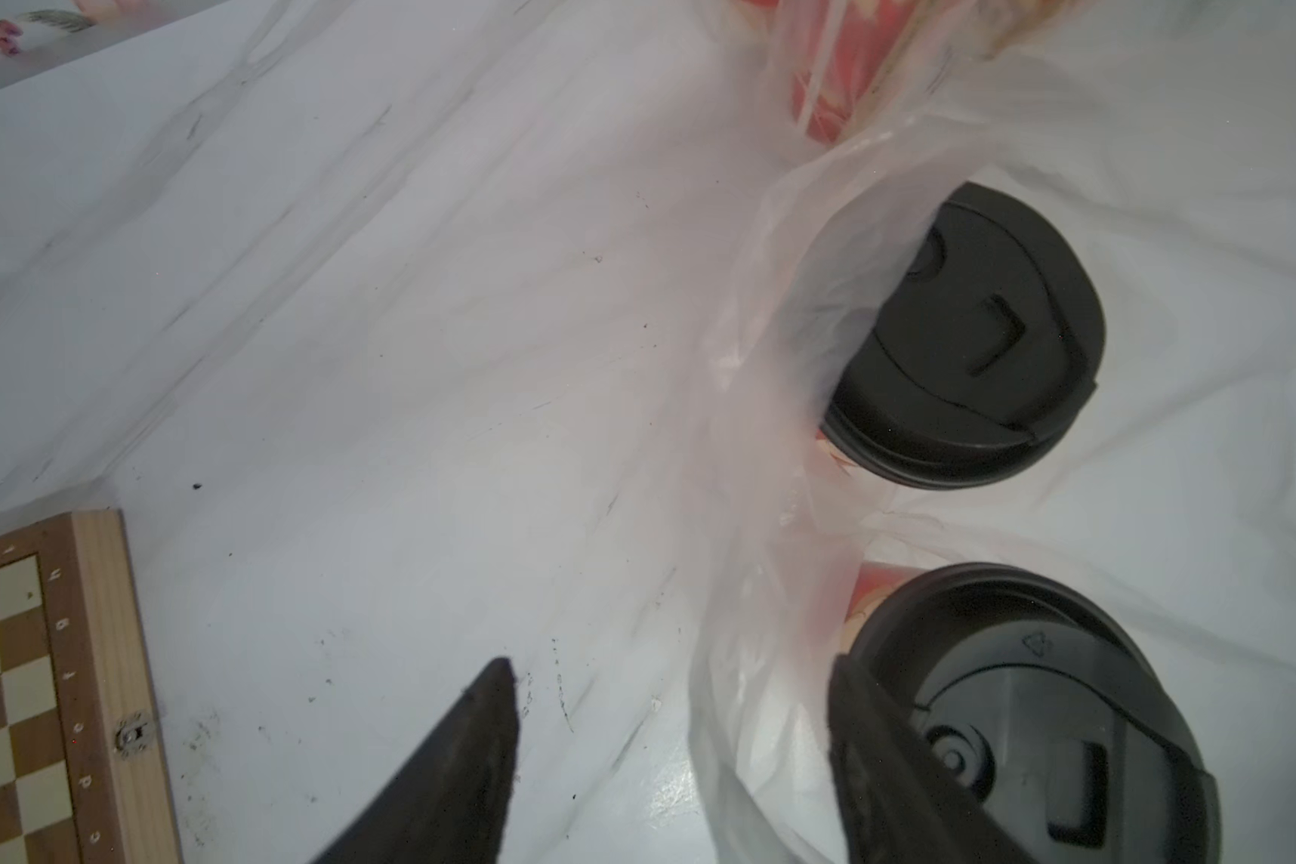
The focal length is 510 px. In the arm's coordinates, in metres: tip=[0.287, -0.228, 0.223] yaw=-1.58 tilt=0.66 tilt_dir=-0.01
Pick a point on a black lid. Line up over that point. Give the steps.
Black lid: pixel (966, 384)
Going straight down, the gripper lands at: (675, 561)
Error right in the image ≈ 0.077 m
Error up in the image ≈ 0.060 m
Image right, in the arm's axes = (cos(yaw), sin(yaw)) = (cos(-1.58), sin(-1.58)) = (-0.009, -1.000)
Image up, in the arm's axes = (-sin(yaw), cos(yaw)) = (1.000, -0.009)
Move = error right × image right + error up × image up = 0.077 × (-0.009, -1.000) + 0.060 × (1.000, -0.009) = (0.059, -0.078) m
New position = tip + move = (0.287, -0.228) + (0.059, -0.078) = (0.346, -0.306) m
Length of the move = √(0.059² + (-0.078)²) = 0.098 m
Already lined up (within 0.02 m)? 0.098 ≥ 0.02, so no
